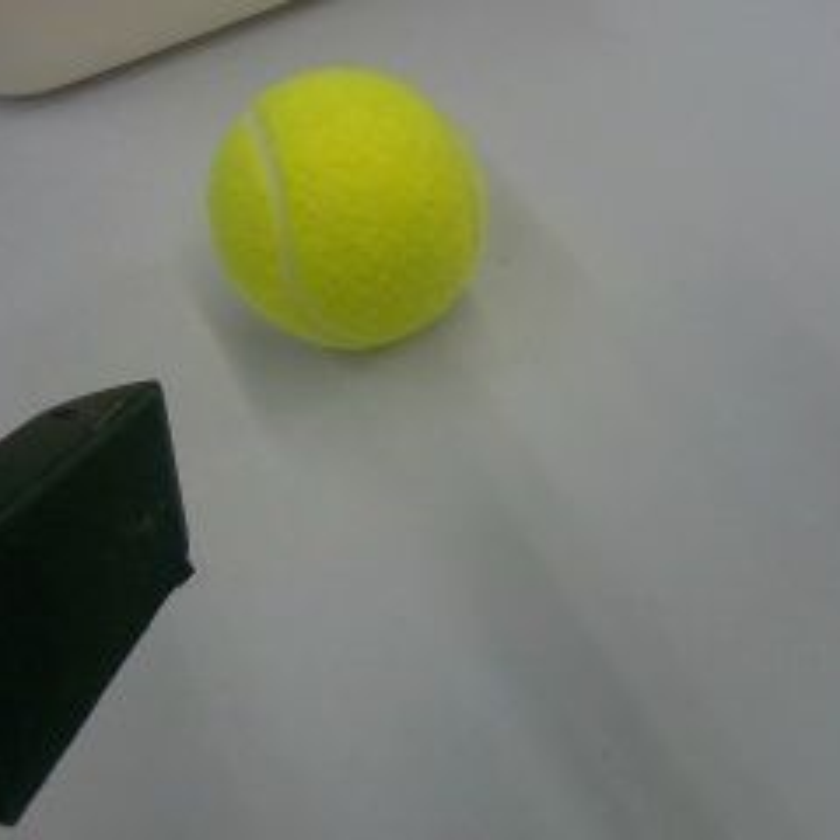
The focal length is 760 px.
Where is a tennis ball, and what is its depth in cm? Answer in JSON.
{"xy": [348, 180], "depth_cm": 16.1}
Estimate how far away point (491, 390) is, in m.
0.21
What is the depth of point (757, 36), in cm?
28.4
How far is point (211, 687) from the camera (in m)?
0.17
